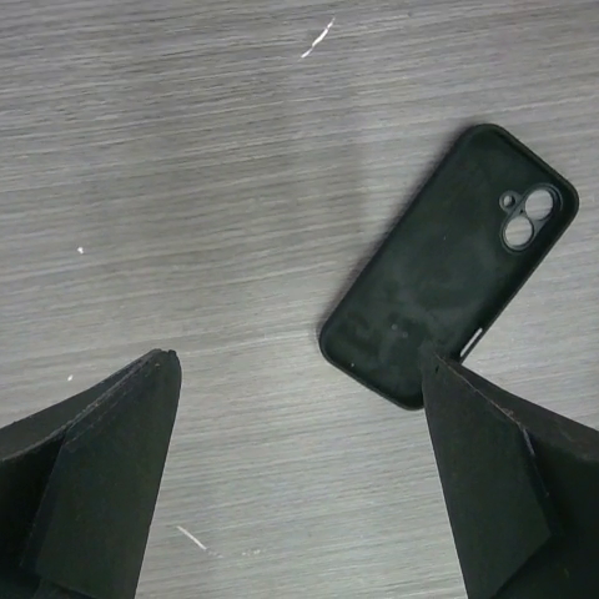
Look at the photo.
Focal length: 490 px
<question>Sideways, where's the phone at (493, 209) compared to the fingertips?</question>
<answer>Roughly 102 mm right for the phone.</answer>
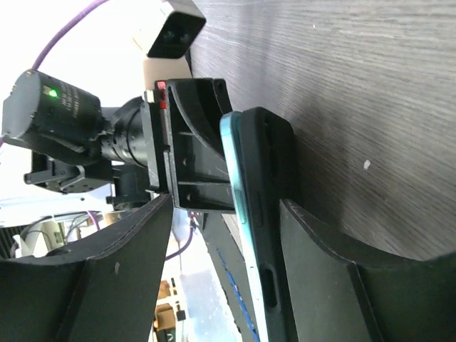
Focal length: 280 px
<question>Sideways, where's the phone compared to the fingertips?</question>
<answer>Roughly 18 mm right for the phone.</answer>
